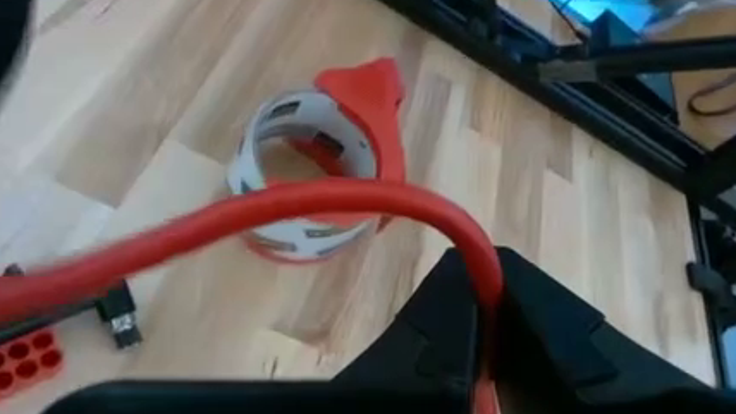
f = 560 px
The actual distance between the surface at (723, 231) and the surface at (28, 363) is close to 63.4 cm.
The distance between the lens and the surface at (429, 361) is 6.3 cm.
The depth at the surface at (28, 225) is 26.6 cm.
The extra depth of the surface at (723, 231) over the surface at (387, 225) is 22.7 cm.
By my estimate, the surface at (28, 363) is 23.1 cm from the camera.
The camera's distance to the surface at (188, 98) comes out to 33.7 cm.
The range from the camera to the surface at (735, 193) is 53.7 cm.
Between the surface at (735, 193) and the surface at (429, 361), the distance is 60.2 cm.
